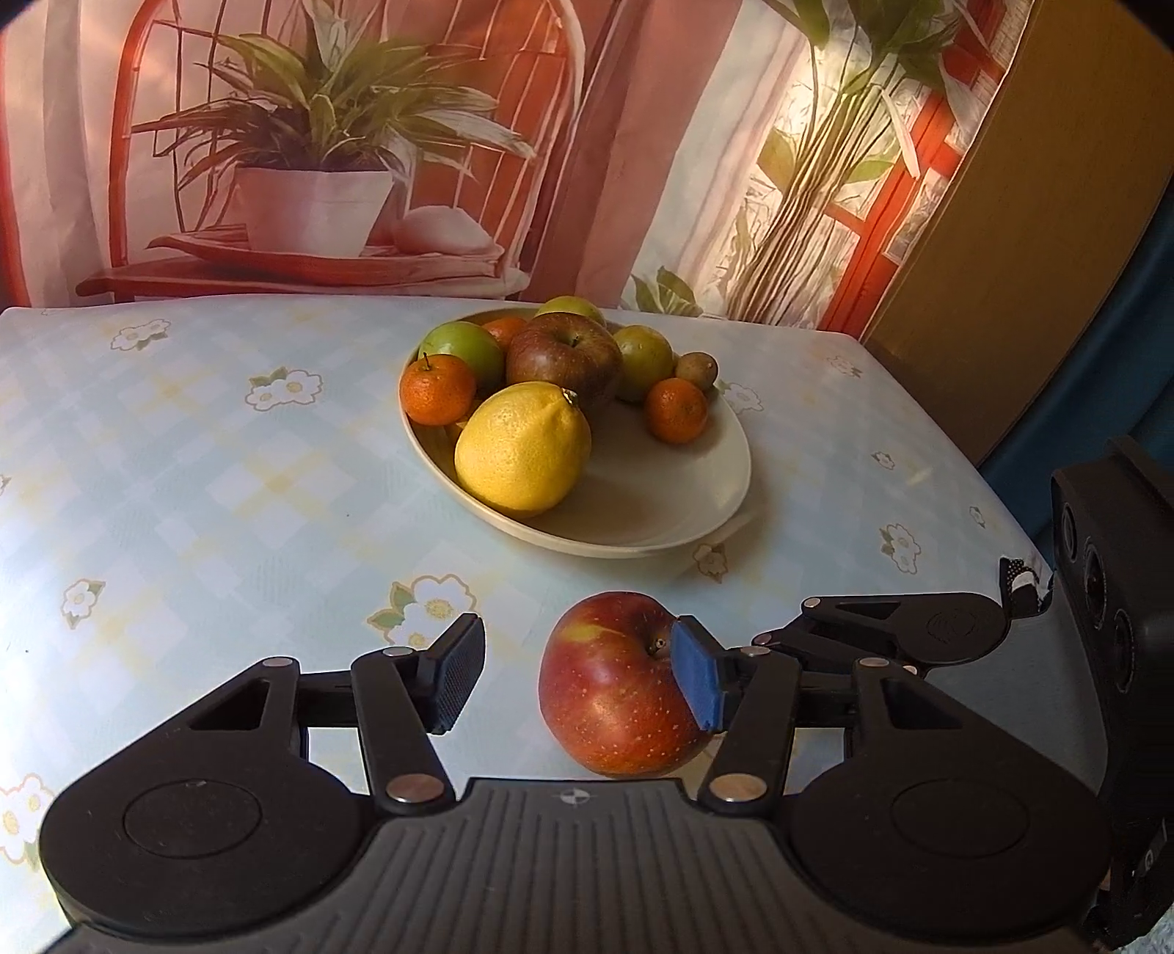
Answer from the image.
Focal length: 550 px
**Question:** how far is it the cream bowl at (660, 544) to the potted plant at (315, 147)
I need it in centimetres.
**Answer:** 40.5 centimeters

**Question:** is the lemon at (519, 448) thinner than 3 centimeters across
**Answer:** No

**Question:** Please identify which of the dark apple at (566, 360) and the potted plant at (315, 147) is nearest the camera.
**Answer:** The dark apple

**Question:** So how far away from us is the table at (185, 477) in this picture? I need it in centimetres.
**Answer:** 21.8 centimeters

**Question:** Pick the nearer of the red apple at (615, 690) and the cream bowl at (660, 544).
**Answer:** The red apple

